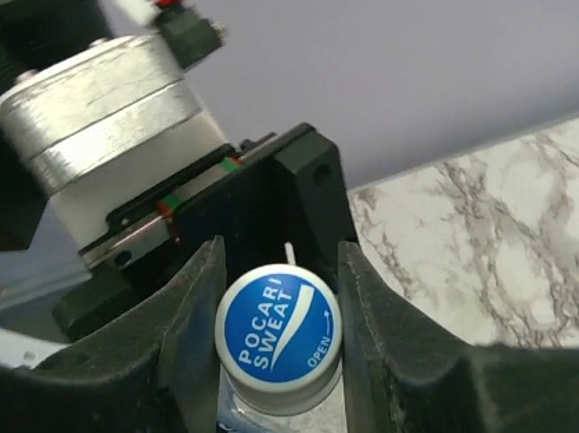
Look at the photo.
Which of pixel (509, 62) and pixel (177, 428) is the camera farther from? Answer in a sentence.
Pixel (509, 62) is the farther one.
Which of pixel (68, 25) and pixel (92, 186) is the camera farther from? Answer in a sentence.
Pixel (68, 25) is the farther one.
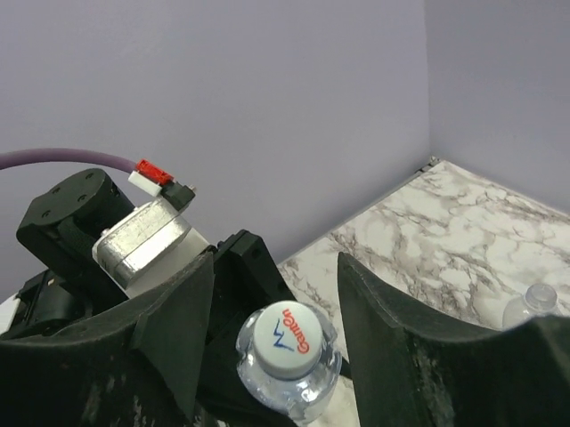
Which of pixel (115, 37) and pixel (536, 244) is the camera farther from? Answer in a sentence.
Pixel (536, 244) is the farther one.
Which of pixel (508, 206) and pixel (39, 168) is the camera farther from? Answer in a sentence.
Pixel (508, 206) is the farther one.
